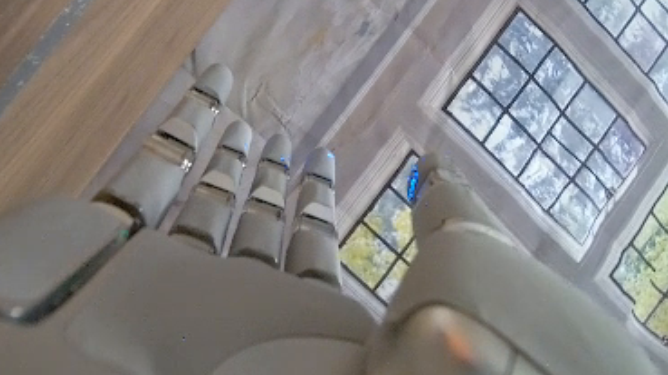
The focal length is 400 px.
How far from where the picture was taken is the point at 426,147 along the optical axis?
0.548 metres

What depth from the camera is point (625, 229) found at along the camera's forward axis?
642 mm

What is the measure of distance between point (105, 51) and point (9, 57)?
98 mm

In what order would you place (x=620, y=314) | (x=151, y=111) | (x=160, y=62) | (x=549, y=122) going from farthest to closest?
(x=620, y=314)
(x=549, y=122)
(x=151, y=111)
(x=160, y=62)

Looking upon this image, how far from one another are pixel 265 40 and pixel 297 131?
11.7cm

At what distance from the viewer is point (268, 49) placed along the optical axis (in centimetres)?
50.7

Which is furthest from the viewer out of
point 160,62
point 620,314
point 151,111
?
point 620,314

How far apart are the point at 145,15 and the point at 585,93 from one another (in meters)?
0.579

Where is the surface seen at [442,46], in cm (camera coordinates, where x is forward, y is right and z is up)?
(55.0, 14.0, 17.4)

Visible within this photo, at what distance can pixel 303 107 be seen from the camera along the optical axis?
51.5 cm

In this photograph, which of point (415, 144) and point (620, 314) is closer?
point (415, 144)

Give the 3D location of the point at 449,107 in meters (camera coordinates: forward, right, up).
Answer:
(0.553, 0.148, 0.099)

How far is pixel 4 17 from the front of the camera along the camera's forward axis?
0.176 m

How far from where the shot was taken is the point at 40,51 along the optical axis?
217mm

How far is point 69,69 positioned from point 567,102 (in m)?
0.606

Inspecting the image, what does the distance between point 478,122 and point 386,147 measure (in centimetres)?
13.0

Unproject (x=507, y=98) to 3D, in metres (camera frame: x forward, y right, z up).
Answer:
(0.572, 0.228, 0.112)

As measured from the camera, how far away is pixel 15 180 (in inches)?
11.43

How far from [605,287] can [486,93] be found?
12.34 inches

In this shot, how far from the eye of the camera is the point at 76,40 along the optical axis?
0.246m

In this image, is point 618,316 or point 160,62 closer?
point 160,62

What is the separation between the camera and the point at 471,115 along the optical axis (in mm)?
561

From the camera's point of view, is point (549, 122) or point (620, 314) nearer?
point (549, 122)
